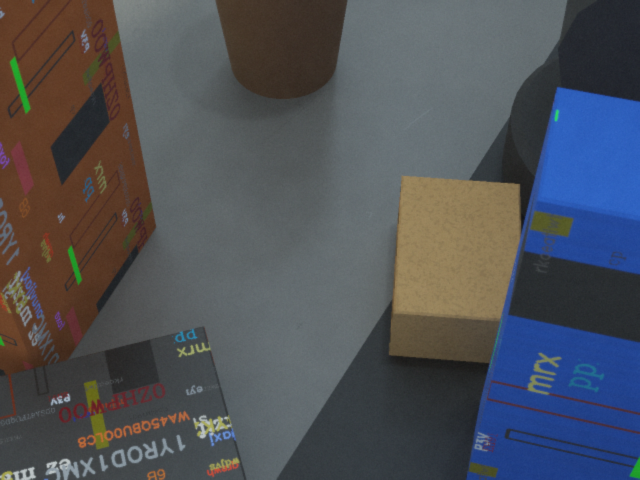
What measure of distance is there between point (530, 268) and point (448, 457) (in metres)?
0.145

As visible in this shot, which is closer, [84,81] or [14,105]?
[14,105]

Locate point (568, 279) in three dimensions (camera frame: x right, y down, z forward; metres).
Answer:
(0.065, 0.010, 0.290)

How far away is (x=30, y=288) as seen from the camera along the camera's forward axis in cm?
39.0

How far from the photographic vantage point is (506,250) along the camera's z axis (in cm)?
43.2

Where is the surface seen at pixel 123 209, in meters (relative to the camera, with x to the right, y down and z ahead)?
(-0.078, -0.012, 0.441)

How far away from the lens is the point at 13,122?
344 mm

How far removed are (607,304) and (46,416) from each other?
0.204 meters

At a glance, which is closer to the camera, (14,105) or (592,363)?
(592,363)

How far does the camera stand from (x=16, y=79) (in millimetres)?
337

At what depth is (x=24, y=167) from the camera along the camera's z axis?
359 millimetres

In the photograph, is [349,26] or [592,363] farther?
[349,26]

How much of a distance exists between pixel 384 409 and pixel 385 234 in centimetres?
8.4

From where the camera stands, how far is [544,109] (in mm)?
473

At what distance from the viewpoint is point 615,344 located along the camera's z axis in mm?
308

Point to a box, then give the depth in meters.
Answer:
(452, 266), 0.427 meters

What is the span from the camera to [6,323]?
0.392m

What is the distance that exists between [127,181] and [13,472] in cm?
12.0
